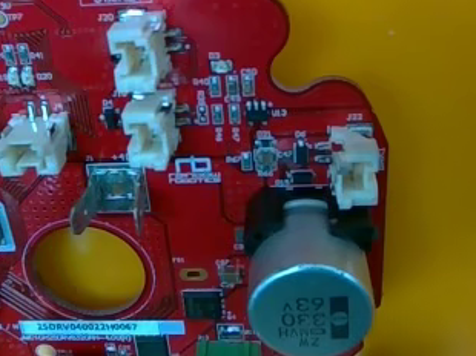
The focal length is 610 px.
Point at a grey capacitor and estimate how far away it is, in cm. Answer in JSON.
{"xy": [309, 298], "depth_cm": 7.4}
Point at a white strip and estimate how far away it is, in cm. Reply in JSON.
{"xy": [102, 329], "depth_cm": 10.1}
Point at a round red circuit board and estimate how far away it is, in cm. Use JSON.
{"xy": [111, 158], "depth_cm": 8.6}
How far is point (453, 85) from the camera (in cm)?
9.1
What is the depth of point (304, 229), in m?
0.079
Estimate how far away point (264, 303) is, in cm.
7.5
